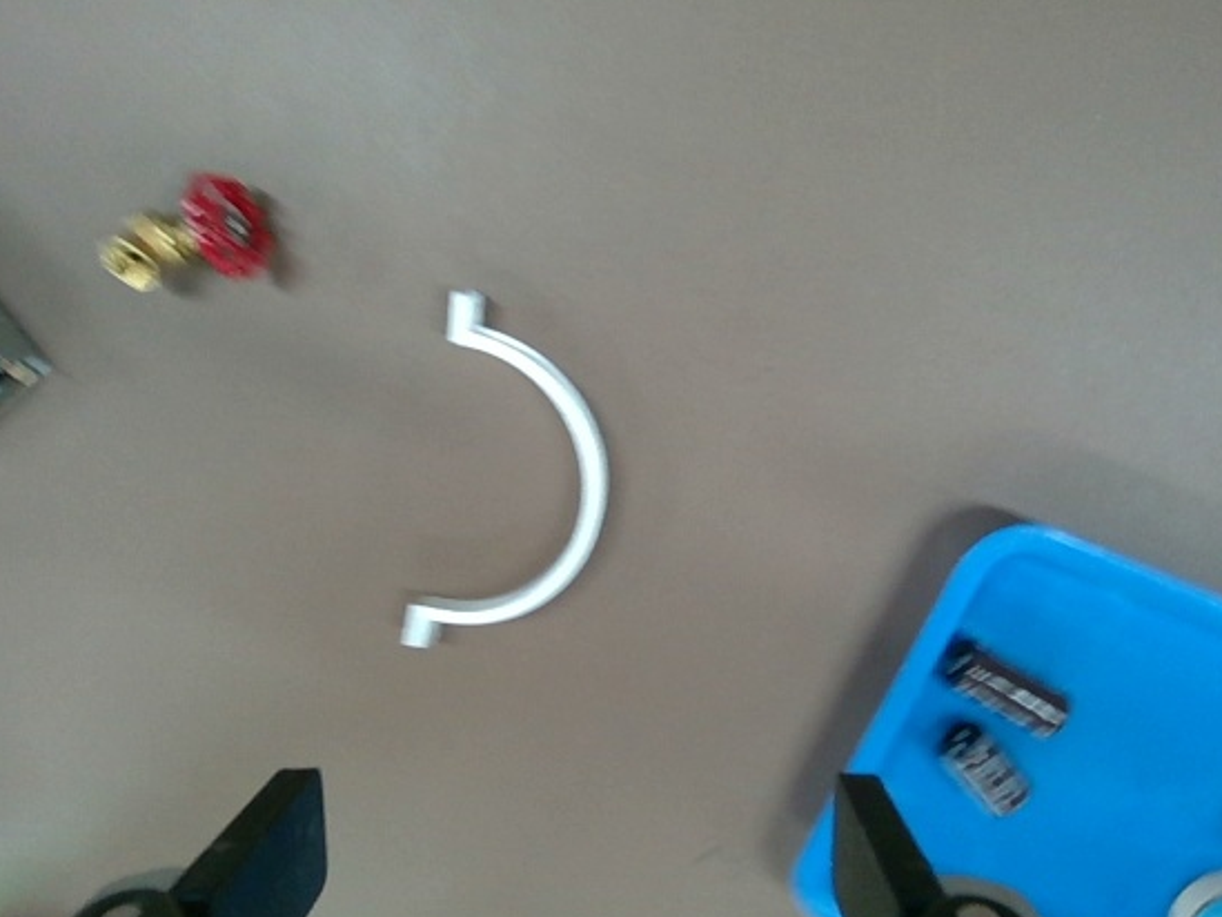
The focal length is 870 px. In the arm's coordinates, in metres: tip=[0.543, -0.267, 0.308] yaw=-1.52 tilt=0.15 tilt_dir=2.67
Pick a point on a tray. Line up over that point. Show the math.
Tray: pixel (1163, 659)
Where the gripper would land: (657, 479)
Offset right in the image ≈ 0.277 m
Offset up in the image ≈ -0.101 m
Image right, in the arm's axes = (cos(yaw), sin(yaw)) = (cos(-1.52), sin(-1.52)) = (0.051, -0.999)
Image up, in the arm's axes = (-sin(yaw), cos(yaw)) = (0.999, 0.051)
Move = offset right × image right + offset up × image up = 0.277 × (0.051, -0.999) + (-0.101) × (0.999, 0.051) = (-0.087, -0.282) m
Goal = tip + move = (0.543, -0.267) + (-0.087, -0.282) = (0.456, -0.549) m
Length of the move = √((-0.087)² + (-0.282)²) = 0.295 m
Lined up already (within 0.02 m)? 0.295 ≥ 0.02, so no
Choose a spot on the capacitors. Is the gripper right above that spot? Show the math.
Capacitors: pixel (1002, 686)
Where the gripper would land: (657, 479)
Offset right in the image ≈ 0.182 m
Offset up in the image ≈ -0.105 m
Image right, in the arm's axes = (cos(yaw), sin(yaw)) = (cos(-1.52), sin(-1.52)) = (0.051, -0.999)
Image up, in the arm's axes = (-sin(yaw), cos(yaw)) = (0.999, 0.051)
Move = offset right × image right + offset up × image up = 0.182 × (0.051, -0.999) + (-0.105) × (0.999, 0.051) = (-0.096, -0.187) m
Goal = tip + move = (0.543, -0.267) + (-0.096, -0.187) = (0.447, -0.454) m
Length of the move = √((-0.096)² + (-0.187)²) = 0.210 m
Lined up (within 0.02 m)? 0.210 ≥ 0.02, so no
